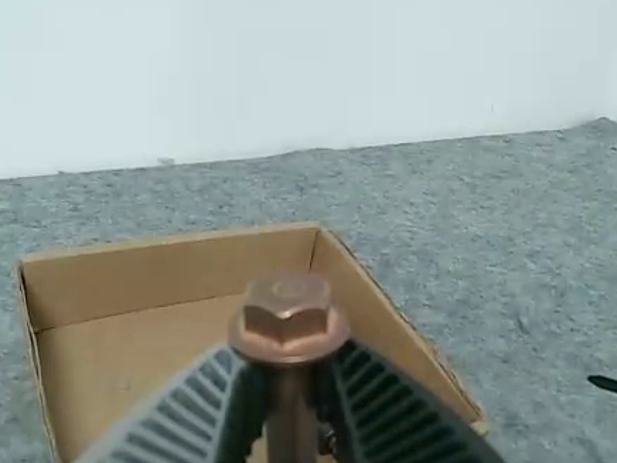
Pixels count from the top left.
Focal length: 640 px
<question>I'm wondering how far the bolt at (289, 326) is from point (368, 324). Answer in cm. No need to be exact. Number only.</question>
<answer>21</answer>
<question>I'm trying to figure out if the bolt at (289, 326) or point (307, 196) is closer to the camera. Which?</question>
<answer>bolt at (289, 326)</answer>
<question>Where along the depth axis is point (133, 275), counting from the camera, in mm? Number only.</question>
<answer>310</answer>
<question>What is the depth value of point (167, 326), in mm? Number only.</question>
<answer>320</answer>
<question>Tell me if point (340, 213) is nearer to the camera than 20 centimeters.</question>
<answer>No</answer>
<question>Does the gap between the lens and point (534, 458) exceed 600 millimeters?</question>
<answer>No</answer>
